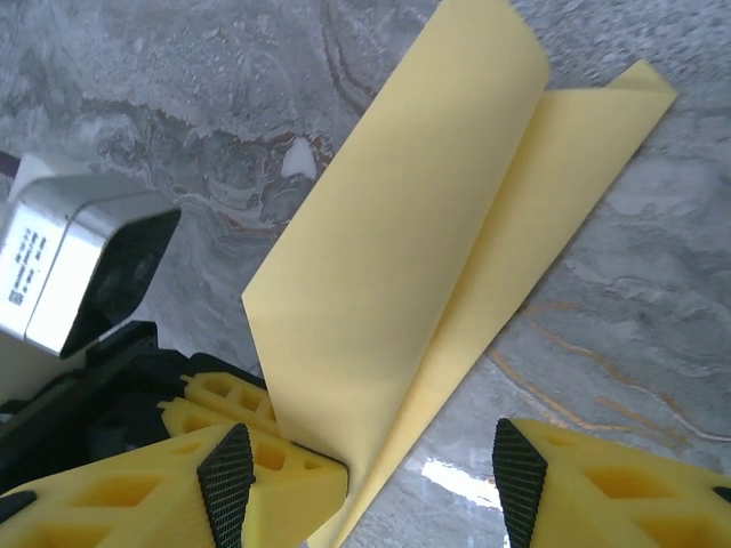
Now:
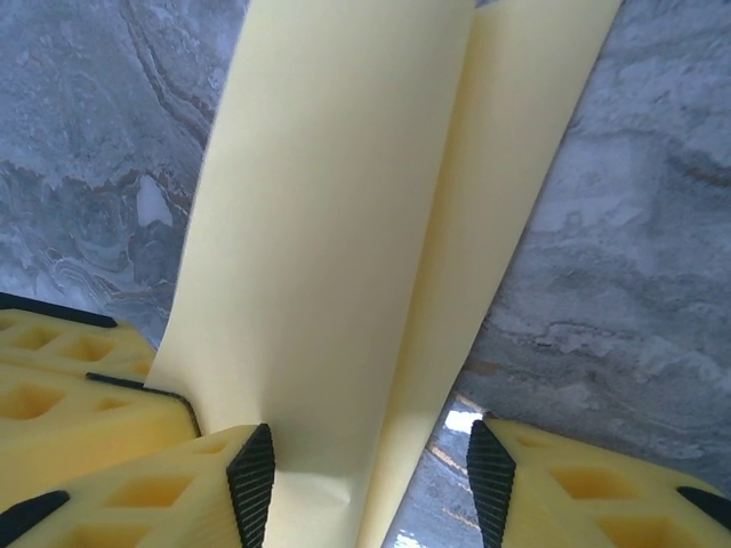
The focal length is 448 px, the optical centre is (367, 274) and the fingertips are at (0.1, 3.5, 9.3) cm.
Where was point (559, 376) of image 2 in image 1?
[617, 314]
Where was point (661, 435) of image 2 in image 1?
[684, 359]
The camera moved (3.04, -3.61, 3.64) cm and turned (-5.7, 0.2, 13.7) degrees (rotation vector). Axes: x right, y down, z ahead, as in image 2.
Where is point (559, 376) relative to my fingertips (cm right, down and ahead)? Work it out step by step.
Same point in image 1: (617, 314)
Lens distortion: small
Corrected for the turn = (617, 314) rotated by (5.7, -0.2, -13.7) degrees = (613, 210)
Parallax in y = 210 − 376 = -166 px
Pixels from centre = 210 − 274 = -64 px
Depth = (focal length × move down − pixels from centre × move ahead) / parallax = (448 × (-3.61) − (-64) × 3.64) / (-166) = (-1617.28 − (-232.96)) / (-166) = -1384.32 / (-166) = 8.3 cm
Right of the camera = (x − centre x) × depth / focal length = (559 − 367) × 8.3 / 448 = 3.6 cm
Down from the camera = (y − centre y) × depth / focal length = (376 − 274) × 8.3 / 448 = 1.9 cm
Offset = (right, down, depth) − fingertips = (3.6, 1.9, 8.3) − (0.1, 3.5, 9.3) = (3.5, -1.6, -1.0) cm
Would closing now pinch that exact spot? no
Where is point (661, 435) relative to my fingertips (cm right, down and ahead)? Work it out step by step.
Same point in image 1: (684, 359)
Lens distortion: small
Corrected for the turn = (684, 359) rotated by (5.7, -0.2, -13.7) degrees = (686, 238)
Parallax in y = 238 − 435 = -197 px
Pixels from centre = 238 − 274 = -36 px
Depth = (focal length × move down − pixels from centre × move ahead) / parallax = (448 × (-3.61) − (-36) × 3.64) / (-197) = (-1617.28 − (-131.04)) / (-197) = -1486.24 / (-197) = 7.5 cm
Right of the camera ≈ 5.1 cm
Down from the camera ≈ 2.8 cm
Offset = (right, down, depth) − fingertips = (5.1, 2.8, 7.5) − (0.1, 3.5, 9.3) = (5.0, -0.7, -1.8) cm
Would closing now pinch that exact spot? maybe
